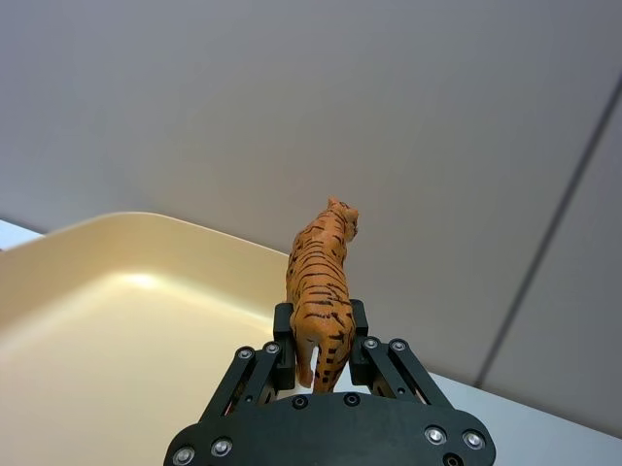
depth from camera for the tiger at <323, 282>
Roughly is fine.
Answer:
Estimated at 6 in.
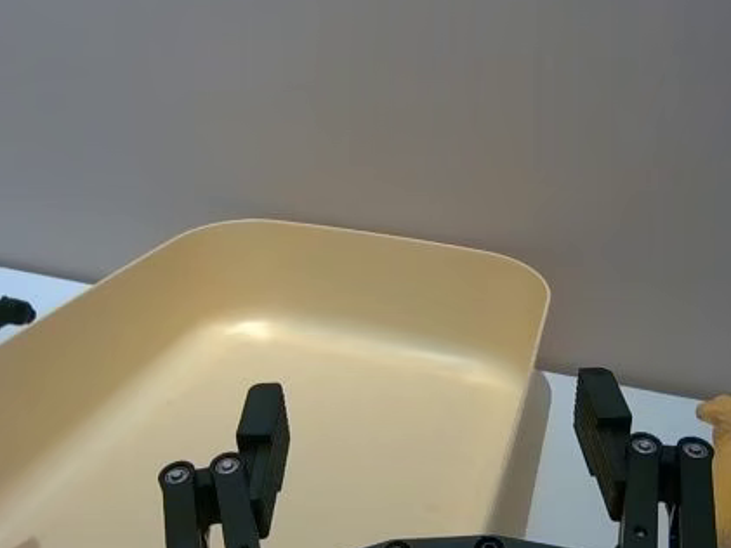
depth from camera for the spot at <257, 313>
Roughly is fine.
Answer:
Estimated at 19 in.
